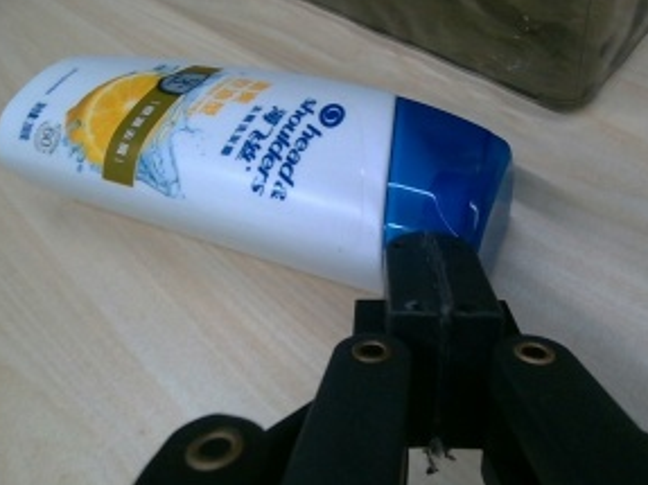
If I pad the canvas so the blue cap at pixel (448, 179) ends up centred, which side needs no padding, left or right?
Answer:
Left.
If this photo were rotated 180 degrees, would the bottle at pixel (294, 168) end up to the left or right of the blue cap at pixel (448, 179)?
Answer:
Right.
